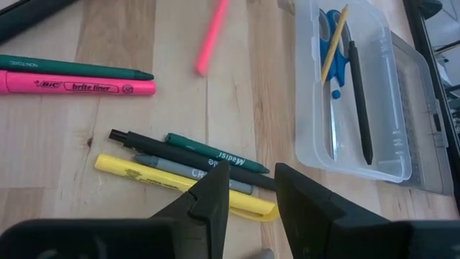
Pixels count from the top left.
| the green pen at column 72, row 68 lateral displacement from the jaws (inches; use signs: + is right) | -4 |
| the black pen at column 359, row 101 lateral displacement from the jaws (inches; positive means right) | 5 |
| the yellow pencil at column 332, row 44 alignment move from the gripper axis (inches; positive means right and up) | (4, 2) |
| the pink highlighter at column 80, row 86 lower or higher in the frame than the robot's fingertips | higher |
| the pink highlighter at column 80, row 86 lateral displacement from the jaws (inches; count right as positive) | -4 |
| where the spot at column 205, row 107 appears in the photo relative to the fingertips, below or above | above |
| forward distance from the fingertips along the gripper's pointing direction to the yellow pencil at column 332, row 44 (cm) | 18 |
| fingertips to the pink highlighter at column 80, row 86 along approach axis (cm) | 4 |
